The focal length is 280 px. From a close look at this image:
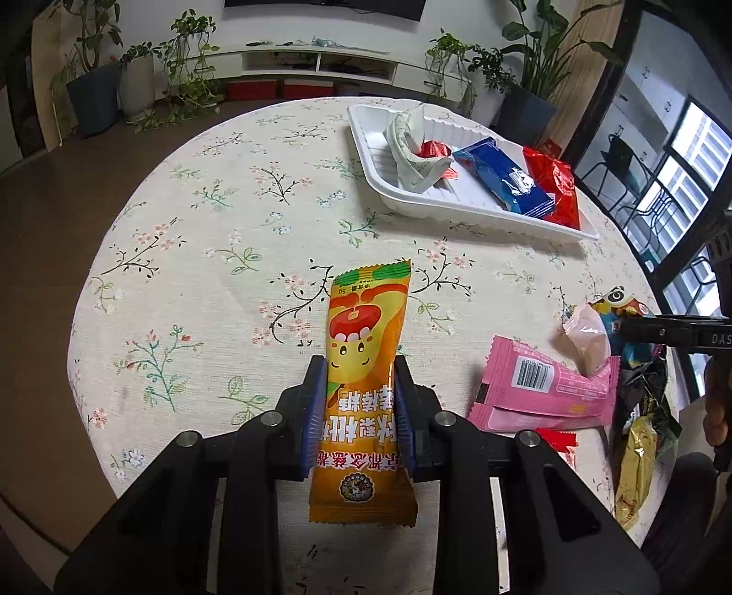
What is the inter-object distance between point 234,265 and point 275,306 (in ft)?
0.124

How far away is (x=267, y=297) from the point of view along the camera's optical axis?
0.481ft

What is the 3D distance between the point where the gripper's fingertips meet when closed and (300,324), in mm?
36

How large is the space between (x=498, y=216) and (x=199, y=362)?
0.725 ft

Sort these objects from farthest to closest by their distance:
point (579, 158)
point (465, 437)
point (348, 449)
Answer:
1. point (579, 158)
2. point (348, 449)
3. point (465, 437)

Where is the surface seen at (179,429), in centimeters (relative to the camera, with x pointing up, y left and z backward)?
(-6.1, 8.0, -9.7)

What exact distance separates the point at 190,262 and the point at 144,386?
0.258 feet

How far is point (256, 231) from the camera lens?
0.173m

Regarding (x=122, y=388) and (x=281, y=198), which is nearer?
(x=122, y=388)

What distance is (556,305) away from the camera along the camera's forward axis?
0.190 metres

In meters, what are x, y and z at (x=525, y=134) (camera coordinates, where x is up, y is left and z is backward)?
(1.209, -1.278, -1.627)

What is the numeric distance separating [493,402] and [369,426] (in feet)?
0.237

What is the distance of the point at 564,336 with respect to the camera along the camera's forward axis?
0.172 meters

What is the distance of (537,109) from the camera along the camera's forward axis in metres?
1.412

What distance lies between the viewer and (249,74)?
127.0 centimetres

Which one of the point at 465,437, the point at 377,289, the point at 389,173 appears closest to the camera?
the point at 465,437

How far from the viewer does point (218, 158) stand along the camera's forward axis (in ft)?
0.714

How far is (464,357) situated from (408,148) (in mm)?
174

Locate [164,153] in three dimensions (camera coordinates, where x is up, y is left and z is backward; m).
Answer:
(0.668, 0.923, -1.000)

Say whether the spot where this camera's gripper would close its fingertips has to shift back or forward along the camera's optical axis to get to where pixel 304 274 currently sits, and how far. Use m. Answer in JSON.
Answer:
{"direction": "forward", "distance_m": 0.029}

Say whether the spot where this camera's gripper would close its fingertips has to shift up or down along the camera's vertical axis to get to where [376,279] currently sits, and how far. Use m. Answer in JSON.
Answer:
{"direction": "up", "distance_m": 0.042}

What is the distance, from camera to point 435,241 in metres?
0.200

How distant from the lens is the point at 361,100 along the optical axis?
389 millimetres

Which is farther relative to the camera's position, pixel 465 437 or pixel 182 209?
pixel 182 209

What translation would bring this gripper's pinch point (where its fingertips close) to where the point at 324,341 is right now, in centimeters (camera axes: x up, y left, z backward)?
(1.1, 1.6, -0.8)

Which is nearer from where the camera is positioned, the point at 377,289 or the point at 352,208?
the point at 377,289

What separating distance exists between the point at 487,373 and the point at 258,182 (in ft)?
0.684
